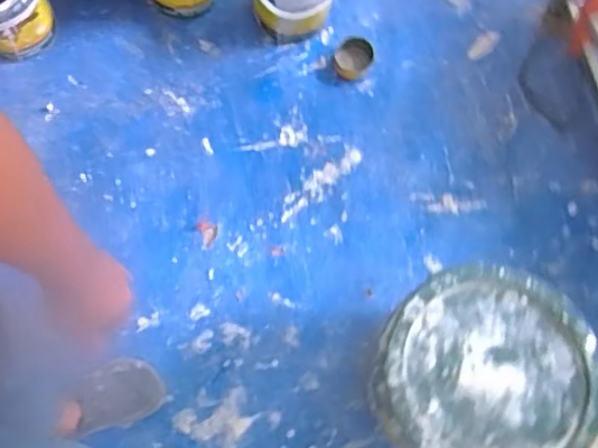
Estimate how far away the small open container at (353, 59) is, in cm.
142.4
